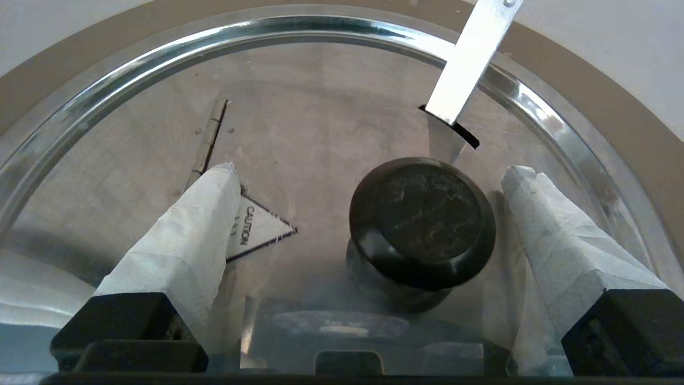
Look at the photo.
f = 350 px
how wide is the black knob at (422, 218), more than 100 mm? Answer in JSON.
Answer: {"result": false}
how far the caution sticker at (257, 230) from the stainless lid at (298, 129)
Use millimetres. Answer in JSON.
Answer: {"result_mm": 49}
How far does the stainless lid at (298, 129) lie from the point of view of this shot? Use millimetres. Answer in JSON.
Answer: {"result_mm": 147}
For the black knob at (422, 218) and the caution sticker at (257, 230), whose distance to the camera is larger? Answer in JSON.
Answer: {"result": "caution sticker"}
